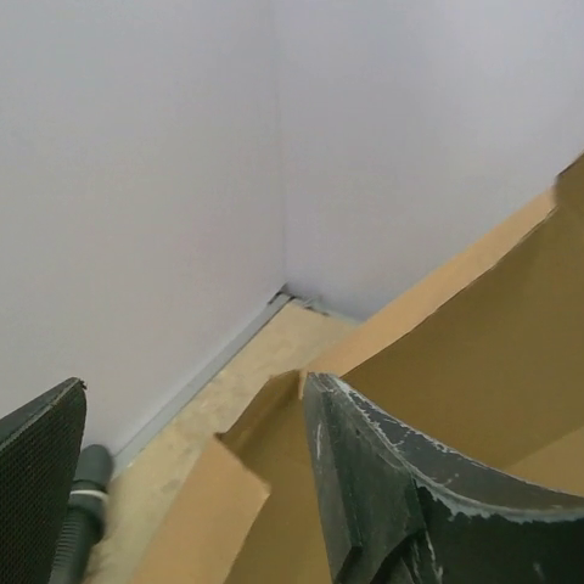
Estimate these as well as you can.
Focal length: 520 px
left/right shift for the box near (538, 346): 21.6 cm right.
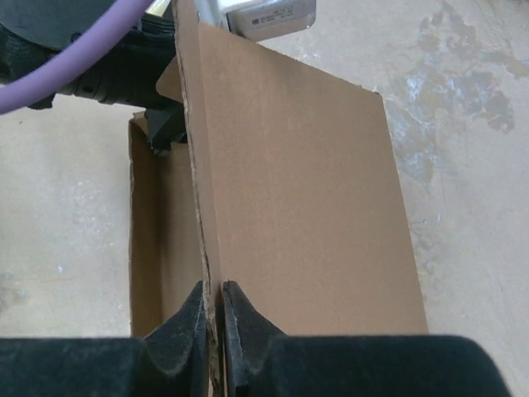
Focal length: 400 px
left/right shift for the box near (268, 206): 2.2 cm right.
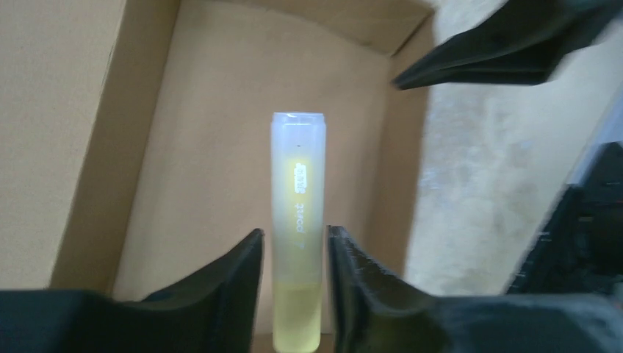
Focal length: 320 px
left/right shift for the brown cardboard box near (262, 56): 3.4 cm left.
